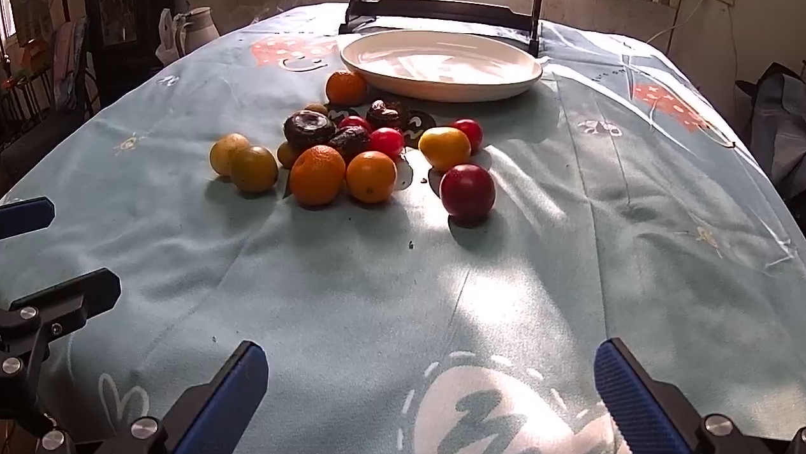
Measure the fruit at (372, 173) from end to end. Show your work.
Actual size ≈ 3.9 cm
Edge pixels: (372, 151), (372, 203)
Apparent size = 203 - 151 = 52 px
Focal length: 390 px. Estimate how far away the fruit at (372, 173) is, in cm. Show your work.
Depth = focal length · actual size / apparent size = 390 · 3.9 / 52 = 29.2 cm
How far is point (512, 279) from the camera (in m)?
0.233
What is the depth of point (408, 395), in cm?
16.7
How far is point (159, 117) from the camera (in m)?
0.400
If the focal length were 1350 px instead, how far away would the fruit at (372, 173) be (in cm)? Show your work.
Depth = focal length · actual size / apparent size = 1350 · 3.9 / 52 = 101.2 cm
